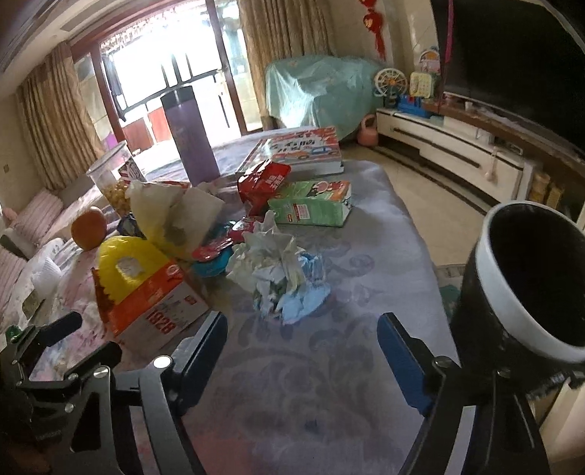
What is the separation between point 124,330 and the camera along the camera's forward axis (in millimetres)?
148

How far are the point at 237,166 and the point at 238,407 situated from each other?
16.47 inches

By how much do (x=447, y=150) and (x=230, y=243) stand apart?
1317 mm

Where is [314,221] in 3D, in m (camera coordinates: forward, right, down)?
(0.247, 0.023, -0.017)

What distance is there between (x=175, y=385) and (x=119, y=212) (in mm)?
451

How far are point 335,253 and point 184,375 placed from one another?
164 mm

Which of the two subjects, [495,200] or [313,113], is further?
[313,113]

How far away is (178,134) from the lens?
35.0 cm

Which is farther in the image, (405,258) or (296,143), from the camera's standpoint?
(296,143)

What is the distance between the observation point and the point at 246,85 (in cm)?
202.6

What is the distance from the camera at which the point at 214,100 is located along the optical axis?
2951mm

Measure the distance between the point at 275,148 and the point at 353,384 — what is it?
14.83 inches

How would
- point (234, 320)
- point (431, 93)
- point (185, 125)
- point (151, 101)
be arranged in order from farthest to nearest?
point (151, 101) → point (431, 93) → point (185, 125) → point (234, 320)

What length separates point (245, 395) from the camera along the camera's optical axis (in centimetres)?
13.1

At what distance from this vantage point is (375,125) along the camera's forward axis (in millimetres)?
1556

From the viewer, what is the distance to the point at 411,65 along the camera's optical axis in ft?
4.13

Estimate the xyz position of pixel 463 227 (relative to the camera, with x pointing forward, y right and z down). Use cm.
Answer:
(85.4, 76.1, -5.9)

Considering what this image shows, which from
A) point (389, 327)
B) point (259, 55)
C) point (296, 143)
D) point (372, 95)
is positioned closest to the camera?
point (389, 327)

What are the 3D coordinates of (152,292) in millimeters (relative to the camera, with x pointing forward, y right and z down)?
(170, -118, 44)

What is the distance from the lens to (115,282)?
0.561 feet

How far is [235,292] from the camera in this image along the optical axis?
201mm

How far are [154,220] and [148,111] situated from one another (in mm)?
3603
